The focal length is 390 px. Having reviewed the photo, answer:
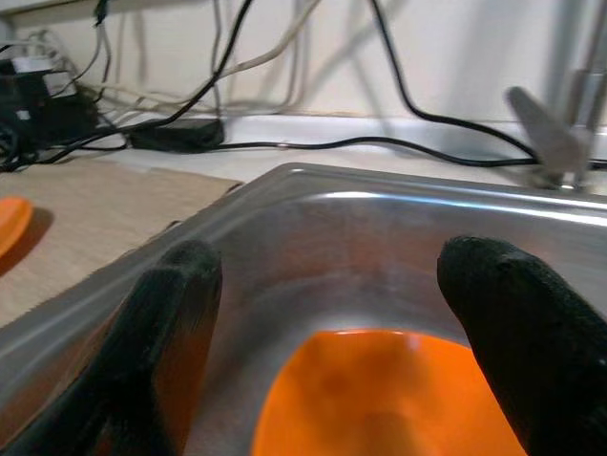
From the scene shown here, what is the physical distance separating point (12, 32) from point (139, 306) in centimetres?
93.4

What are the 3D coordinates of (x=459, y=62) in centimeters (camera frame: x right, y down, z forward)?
(15.2, -16.1, 36.9)

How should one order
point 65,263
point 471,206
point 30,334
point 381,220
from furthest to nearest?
point 381,220
point 471,206
point 65,263
point 30,334

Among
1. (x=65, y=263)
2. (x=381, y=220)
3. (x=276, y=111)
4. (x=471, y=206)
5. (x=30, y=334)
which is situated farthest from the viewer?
(x=276, y=111)

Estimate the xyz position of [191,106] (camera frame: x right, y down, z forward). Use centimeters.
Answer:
(-14.5, -15.7, 49.1)

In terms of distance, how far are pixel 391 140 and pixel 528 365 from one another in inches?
14.75

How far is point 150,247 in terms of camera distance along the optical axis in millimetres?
290

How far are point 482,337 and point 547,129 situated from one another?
0.818 ft

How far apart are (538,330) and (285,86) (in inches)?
17.98

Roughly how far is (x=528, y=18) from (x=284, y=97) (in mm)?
271

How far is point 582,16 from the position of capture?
31.1cm

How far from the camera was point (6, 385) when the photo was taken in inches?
7.38

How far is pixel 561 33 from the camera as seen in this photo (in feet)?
1.056

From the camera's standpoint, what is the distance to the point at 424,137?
0.411m

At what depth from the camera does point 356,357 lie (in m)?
0.344

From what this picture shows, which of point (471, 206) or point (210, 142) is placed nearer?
point (471, 206)

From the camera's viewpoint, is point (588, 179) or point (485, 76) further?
point (485, 76)

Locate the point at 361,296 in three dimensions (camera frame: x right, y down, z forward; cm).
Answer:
(5.8, 6.9, 38.6)

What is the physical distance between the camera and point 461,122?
33.9 centimetres

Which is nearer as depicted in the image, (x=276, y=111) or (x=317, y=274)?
(x=317, y=274)

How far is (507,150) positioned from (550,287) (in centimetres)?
34.4

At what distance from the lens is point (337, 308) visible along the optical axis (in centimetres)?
38.7

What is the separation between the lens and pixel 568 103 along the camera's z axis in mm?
292
